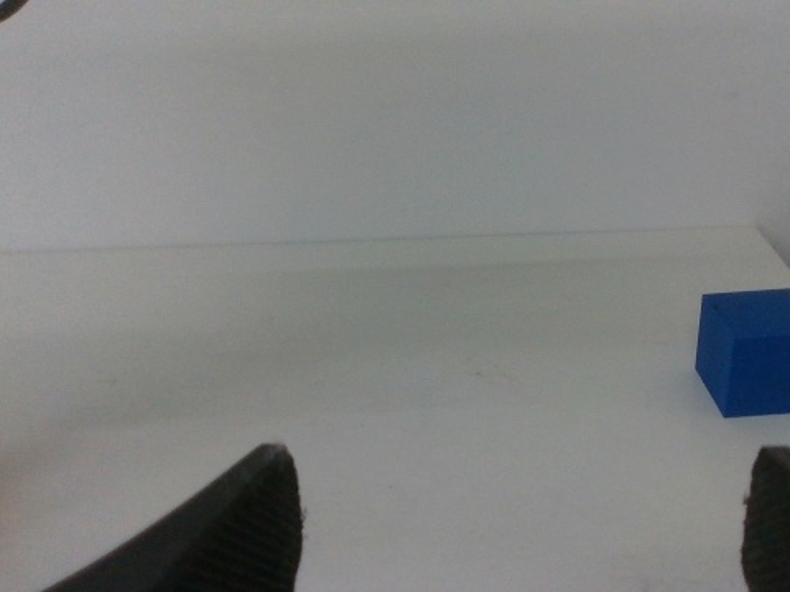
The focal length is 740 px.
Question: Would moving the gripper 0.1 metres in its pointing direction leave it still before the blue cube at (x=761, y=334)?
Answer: yes

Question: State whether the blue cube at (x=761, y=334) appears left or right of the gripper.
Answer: Pretty sure it's right.

